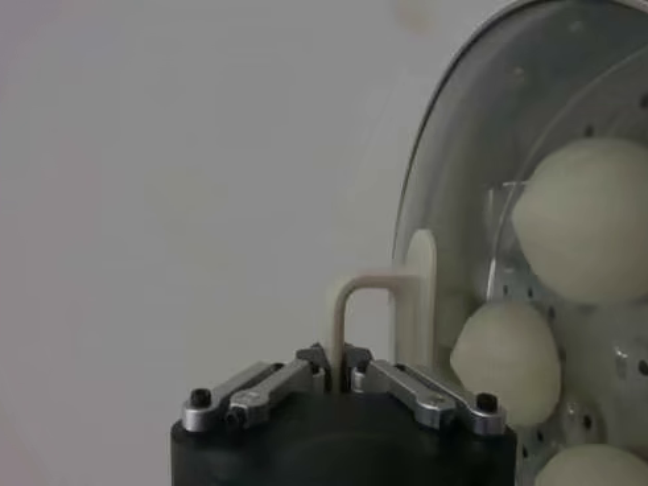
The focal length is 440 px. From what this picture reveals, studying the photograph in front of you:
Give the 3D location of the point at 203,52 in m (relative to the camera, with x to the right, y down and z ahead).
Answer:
(-0.136, -0.215, 0.486)

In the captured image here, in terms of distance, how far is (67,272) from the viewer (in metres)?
0.476

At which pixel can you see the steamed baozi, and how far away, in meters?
(601, 218), 0.186 meters

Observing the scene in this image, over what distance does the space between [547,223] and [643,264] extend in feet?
0.133

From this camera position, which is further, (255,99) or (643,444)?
(255,99)

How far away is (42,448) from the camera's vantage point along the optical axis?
47.4 centimetres

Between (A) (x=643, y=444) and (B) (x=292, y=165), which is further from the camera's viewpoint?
(B) (x=292, y=165)

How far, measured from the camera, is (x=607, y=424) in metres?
0.223

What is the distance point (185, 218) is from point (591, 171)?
1.332 feet

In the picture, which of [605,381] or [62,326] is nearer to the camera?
[605,381]

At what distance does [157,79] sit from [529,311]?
0.438m

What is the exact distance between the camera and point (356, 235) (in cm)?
51.5

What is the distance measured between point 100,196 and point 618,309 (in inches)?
18.85

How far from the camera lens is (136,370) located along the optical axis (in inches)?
19.14

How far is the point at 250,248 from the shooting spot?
19.70 inches

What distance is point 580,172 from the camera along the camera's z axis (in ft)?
0.641

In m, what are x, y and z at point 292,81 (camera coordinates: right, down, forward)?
(-0.037, -0.186, 0.500)

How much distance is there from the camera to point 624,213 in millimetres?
182
